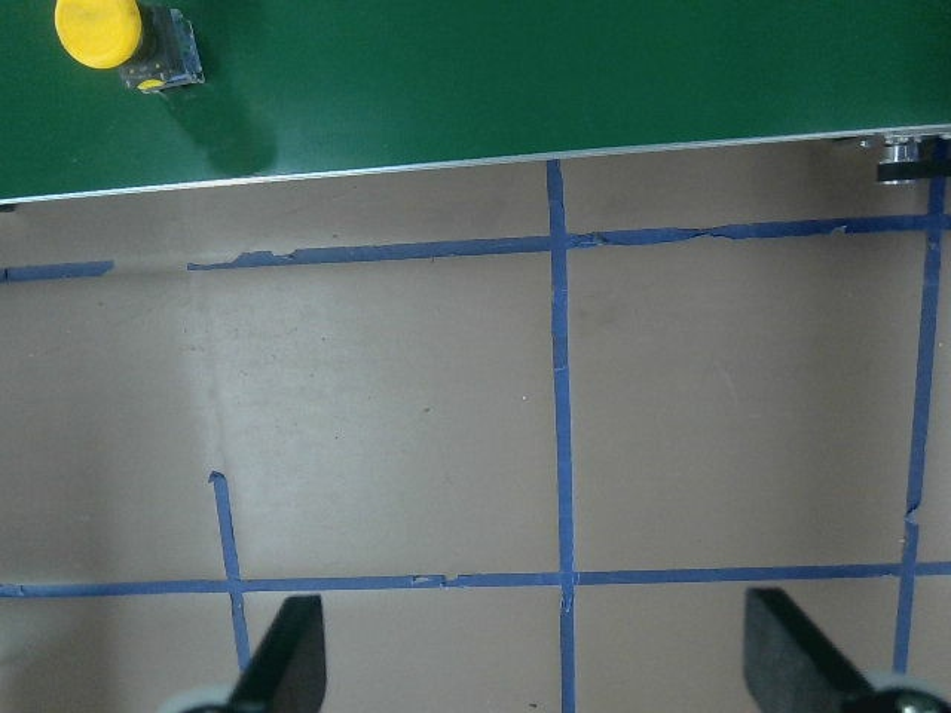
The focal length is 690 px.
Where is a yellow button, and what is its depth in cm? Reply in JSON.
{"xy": [100, 30], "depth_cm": 32.6}
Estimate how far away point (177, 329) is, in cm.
47.6
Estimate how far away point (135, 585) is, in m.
0.517
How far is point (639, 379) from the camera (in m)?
0.466
